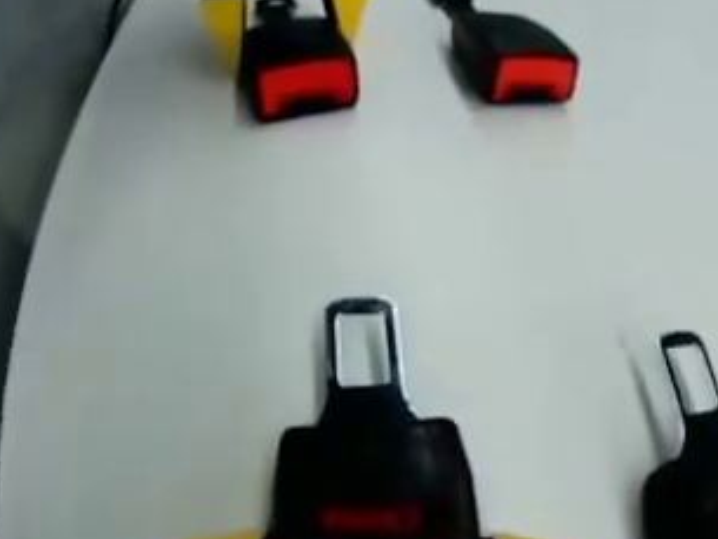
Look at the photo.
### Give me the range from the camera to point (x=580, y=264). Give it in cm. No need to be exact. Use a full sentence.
From the viewpoint of this photo, point (x=580, y=264) is 17 centimeters away.

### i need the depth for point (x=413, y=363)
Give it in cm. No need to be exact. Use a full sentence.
Point (x=413, y=363) lies at roughly 15 centimeters from the camera.

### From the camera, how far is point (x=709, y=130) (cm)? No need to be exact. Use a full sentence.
The depth of point (x=709, y=130) is 24 centimeters.

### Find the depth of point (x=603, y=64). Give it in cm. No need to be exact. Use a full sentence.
Looking through the camera, point (x=603, y=64) is about 27 centimeters away.

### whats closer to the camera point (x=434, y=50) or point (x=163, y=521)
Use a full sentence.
Measured from the camera, the closer of point (x=434, y=50) and point (x=163, y=521) is point (x=163, y=521).

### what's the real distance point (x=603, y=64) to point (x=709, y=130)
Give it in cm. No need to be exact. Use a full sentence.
Point (x=603, y=64) and point (x=709, y=130) sit about 8 centimeters from each other.

